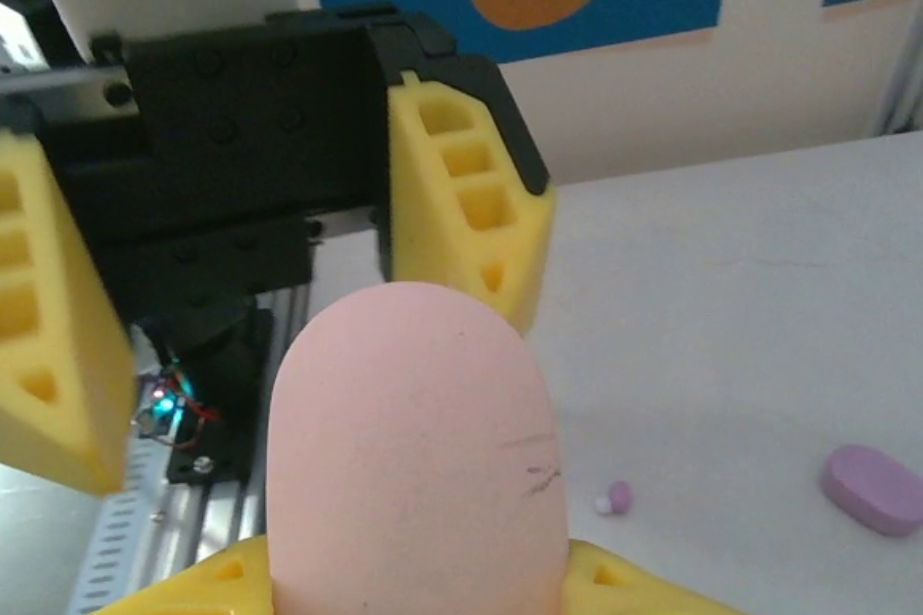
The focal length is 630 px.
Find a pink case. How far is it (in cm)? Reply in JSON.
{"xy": [410, 517], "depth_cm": 7.8}
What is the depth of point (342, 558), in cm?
7.6
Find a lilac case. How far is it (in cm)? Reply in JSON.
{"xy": [874, 487], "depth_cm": 38.2}
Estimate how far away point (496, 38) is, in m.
0.660
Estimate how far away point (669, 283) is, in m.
0.577
